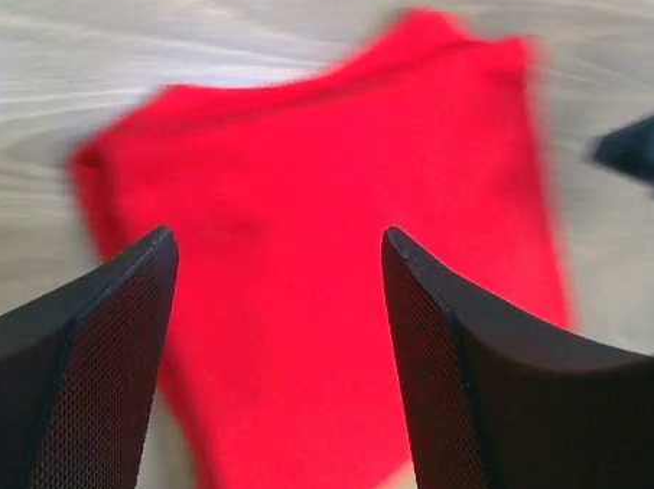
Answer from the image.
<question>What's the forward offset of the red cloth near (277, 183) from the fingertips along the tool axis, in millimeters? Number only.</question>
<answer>83</answer>
